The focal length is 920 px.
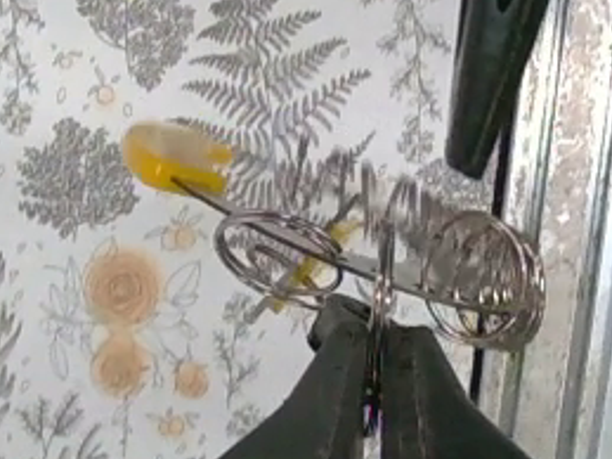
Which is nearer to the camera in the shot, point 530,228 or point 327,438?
point 327,438

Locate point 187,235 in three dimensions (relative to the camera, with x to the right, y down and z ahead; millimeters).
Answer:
(-58, 3, 468)

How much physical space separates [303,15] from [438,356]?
34.7 centimetres

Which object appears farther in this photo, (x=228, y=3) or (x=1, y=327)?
(x=1, y=327)

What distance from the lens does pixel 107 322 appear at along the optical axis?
0.48 meters

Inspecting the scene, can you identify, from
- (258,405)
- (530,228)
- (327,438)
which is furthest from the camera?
(258,405)

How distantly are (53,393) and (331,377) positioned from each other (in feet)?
1.33

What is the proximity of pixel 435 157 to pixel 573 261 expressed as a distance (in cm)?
8.4

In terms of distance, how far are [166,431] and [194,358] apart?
42 mm

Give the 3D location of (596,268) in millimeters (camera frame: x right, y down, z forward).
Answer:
(141, 19, 435)

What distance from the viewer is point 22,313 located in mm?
487

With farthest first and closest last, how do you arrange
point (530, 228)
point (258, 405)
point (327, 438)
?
point (258, 405)
point (530, 228)
point (327, 438)

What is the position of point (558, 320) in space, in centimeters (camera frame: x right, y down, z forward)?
(12.4, 4.4, 44.1)

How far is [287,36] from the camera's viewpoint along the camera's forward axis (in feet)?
1.48

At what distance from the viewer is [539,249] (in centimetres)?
43.9

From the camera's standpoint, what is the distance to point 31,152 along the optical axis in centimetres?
47.8

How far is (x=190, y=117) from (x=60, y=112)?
2.63 inches

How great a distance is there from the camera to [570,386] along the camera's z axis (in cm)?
44.3

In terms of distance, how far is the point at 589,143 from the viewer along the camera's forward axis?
0.43 metres

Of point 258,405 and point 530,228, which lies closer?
point 530,228

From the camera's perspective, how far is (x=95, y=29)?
0.47m

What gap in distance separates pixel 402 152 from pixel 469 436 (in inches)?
14.15

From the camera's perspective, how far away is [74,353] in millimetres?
485
